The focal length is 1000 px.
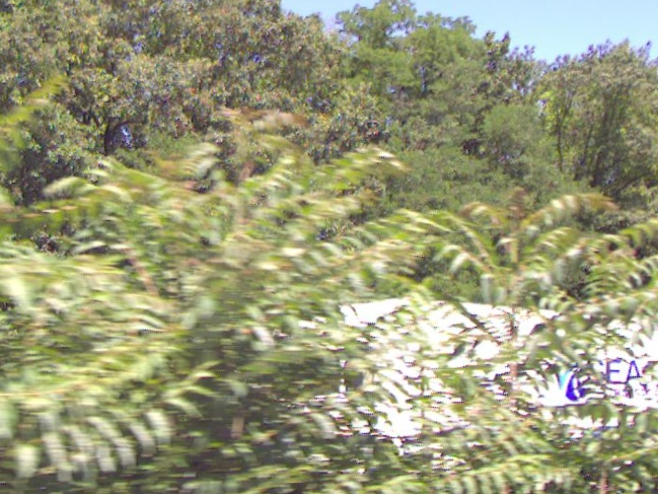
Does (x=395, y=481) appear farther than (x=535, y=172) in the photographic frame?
No

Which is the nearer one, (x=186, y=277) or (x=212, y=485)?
(x=212, y=485)

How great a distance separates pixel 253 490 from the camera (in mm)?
3151

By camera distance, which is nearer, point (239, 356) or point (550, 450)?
point (239, 356)

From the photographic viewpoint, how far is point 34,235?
36762mm

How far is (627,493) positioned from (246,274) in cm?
298

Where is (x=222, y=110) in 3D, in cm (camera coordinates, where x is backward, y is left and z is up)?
(-358, 38, 46)

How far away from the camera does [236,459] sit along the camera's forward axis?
9.31 feet

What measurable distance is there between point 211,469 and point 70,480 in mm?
489

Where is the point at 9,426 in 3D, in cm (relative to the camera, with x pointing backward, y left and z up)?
(-243, 81, -43)

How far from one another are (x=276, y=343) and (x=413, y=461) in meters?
0.93

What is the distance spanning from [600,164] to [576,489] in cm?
6427

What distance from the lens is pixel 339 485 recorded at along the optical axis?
9.33ft

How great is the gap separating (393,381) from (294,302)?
43 cm

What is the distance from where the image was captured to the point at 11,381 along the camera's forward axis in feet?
8.23

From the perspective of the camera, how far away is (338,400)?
3.62 metres

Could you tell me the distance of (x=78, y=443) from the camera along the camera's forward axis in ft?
7.97

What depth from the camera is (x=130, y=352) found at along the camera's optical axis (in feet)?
9.37

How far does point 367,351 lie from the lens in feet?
10.9

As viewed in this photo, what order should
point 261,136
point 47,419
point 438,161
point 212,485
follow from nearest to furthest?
point 47,419, point 212,485, point 261,136, point 438,161

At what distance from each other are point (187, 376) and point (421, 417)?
46.2 inches

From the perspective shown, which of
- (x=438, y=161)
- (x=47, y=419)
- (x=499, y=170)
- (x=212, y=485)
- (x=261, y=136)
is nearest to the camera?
(x=47, y=419)

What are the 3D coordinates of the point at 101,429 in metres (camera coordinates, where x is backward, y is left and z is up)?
(-2.60, 0.60, -0.47)
